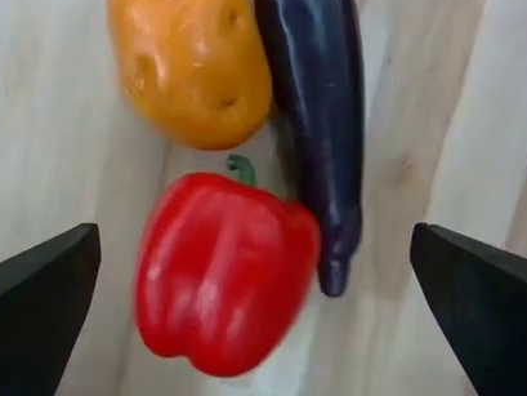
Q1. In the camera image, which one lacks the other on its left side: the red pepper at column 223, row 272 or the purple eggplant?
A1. the red pepper

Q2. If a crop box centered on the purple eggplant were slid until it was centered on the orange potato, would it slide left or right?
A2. left

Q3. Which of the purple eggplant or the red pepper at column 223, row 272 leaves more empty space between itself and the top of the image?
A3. the red pepper

